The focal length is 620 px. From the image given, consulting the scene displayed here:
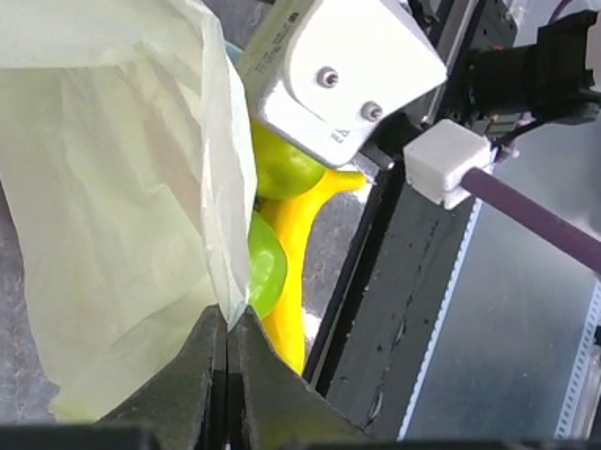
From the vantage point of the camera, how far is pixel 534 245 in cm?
76.8

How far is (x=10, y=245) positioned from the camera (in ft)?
1.05

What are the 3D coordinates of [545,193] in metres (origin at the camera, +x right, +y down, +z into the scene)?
(0.294, -0.038, 0.778)

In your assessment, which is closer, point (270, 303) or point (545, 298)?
point (270, 303)

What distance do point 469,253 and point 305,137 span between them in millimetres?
513

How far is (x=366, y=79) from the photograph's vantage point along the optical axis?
0.18m

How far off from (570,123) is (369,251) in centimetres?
21.1

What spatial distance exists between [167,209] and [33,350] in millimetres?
230

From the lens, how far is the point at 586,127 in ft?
2.78

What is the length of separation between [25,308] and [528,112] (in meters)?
0.47

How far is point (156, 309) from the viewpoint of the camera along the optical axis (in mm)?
145

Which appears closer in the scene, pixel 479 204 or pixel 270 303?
pixel 270 303

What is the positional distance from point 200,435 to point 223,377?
0.03 metres

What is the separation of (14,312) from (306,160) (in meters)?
0.19

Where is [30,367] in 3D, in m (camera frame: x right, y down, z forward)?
(-0.152, 0.081, 0.332)

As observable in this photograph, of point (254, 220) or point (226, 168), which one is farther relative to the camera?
point (254, 220)

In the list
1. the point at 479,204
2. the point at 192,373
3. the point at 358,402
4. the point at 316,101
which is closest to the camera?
the point at 192,373

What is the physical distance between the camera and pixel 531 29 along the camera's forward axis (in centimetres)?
73.1

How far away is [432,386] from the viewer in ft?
2.05

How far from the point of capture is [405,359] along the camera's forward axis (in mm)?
587

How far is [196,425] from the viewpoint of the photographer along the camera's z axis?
0.08 meters

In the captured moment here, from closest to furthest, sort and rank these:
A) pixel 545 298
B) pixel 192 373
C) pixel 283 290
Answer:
pixel 192 373 → pixel 283 290 → pixel 545 298

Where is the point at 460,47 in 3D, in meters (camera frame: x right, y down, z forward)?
(0.155, -0.173, 0.624)
